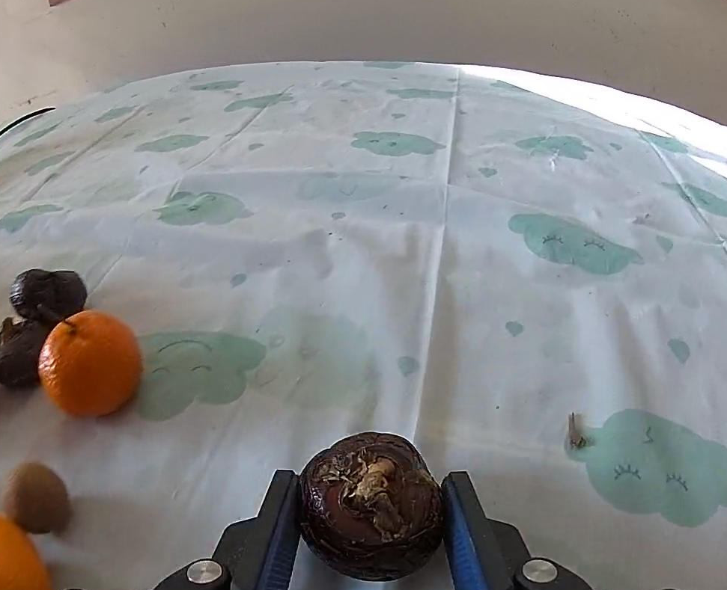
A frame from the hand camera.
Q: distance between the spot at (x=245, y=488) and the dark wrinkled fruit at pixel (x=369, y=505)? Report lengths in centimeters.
Around 5.0 cm.

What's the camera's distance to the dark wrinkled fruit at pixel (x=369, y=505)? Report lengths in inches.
Depth: 3.7 in.

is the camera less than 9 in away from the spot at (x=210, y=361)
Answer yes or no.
yes

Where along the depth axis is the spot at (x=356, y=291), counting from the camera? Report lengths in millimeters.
Maybe 193 mm.

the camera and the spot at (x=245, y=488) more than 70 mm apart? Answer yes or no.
yes

